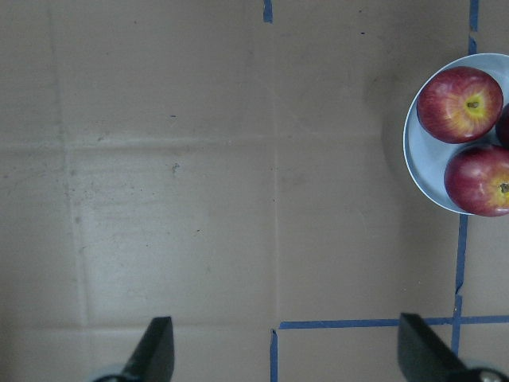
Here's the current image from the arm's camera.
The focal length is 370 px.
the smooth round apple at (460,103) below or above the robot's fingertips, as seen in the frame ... above
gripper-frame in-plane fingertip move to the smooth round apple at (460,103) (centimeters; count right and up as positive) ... 19, 12
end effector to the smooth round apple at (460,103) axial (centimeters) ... 22
